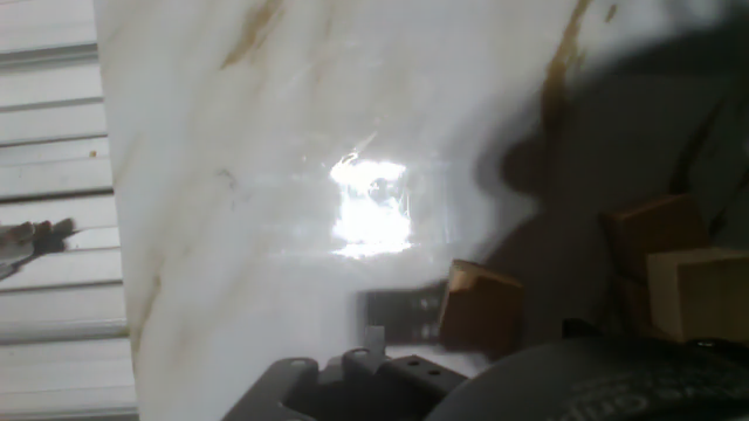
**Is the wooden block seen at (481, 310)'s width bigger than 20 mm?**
yep

